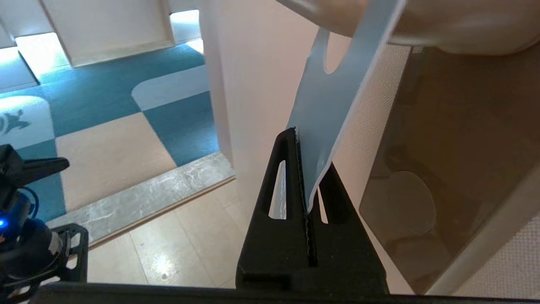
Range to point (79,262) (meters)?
0.527

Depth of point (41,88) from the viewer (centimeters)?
223.5

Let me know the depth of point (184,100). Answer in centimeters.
202.9

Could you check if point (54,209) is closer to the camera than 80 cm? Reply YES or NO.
NO.

